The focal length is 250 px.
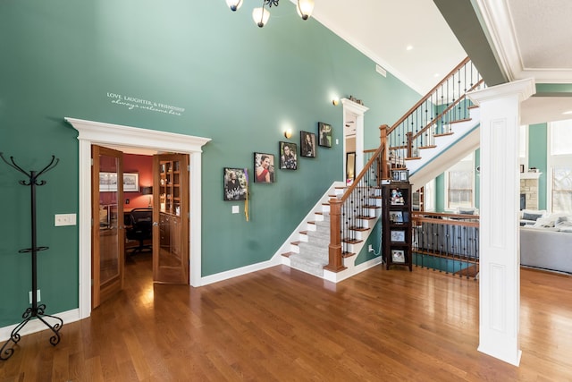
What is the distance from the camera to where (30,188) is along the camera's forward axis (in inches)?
104

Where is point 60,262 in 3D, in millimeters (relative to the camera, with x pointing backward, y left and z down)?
(-2840, 2585, 819)

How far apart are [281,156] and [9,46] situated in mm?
3751

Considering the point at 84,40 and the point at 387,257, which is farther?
the point at 387,257

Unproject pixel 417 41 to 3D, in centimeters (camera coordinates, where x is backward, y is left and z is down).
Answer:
(-663, -352, -399)

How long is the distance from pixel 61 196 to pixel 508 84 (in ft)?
15.2

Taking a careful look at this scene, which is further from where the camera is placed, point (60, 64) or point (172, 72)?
point (172, 72)

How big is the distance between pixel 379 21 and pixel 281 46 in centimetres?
273

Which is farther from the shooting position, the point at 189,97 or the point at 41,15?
the point at 189,97

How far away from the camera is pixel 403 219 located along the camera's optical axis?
4668 mm

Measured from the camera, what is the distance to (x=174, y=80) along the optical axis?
365 centimetres

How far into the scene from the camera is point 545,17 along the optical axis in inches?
65.3

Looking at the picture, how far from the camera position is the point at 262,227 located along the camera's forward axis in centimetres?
470

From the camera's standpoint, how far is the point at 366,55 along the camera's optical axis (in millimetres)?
7137

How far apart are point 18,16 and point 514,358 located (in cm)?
580

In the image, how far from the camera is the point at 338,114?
6234mm

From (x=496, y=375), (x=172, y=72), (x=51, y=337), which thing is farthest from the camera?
(x=172, y=72)

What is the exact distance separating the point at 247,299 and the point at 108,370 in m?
1.65

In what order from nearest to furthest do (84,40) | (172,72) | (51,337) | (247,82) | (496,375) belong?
(496,375) < (51,337) < (84,40) < (172,72) < (247,82)

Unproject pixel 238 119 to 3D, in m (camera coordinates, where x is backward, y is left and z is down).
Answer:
(-4.34, 0.84, -1.25)

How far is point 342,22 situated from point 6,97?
6.32 meters

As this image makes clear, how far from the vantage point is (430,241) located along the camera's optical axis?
264 inches

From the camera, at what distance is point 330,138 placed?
5953 mm
